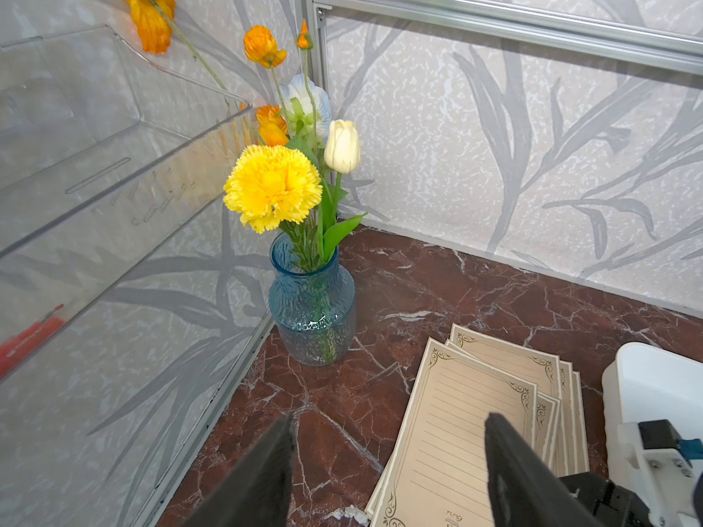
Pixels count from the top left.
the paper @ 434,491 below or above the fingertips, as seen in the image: below
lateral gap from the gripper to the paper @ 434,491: 0.06 m to the right
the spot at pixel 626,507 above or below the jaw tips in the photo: below
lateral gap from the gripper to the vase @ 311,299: 0.10 m to the left
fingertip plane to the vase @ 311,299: 0.25 m
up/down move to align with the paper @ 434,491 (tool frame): 0.33 m down
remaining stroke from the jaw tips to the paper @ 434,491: 0.15 m
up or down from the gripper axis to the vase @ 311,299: down
